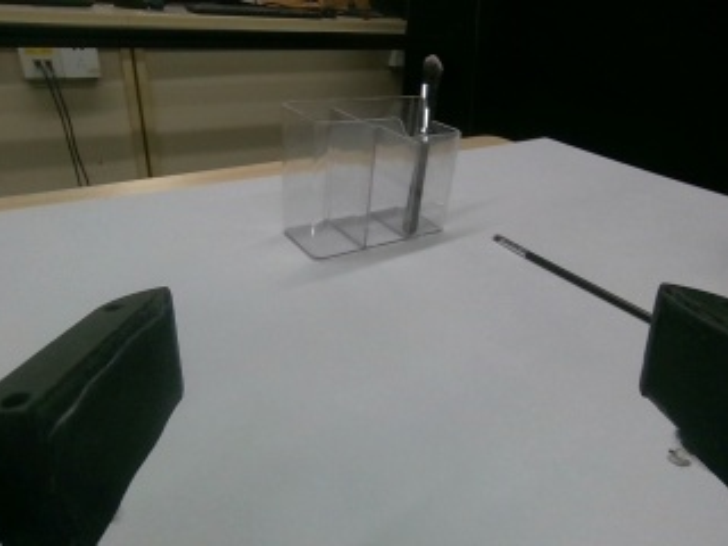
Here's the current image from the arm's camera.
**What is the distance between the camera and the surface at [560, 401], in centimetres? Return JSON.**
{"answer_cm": 25.2}

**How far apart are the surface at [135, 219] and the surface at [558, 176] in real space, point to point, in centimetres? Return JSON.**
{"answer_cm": 45.8}

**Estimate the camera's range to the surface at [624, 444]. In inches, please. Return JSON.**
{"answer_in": 9.1}

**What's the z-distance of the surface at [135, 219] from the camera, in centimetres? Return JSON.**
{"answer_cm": 39.3}

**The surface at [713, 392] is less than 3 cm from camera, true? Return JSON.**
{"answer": false}

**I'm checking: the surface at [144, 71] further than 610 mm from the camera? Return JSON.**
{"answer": true}

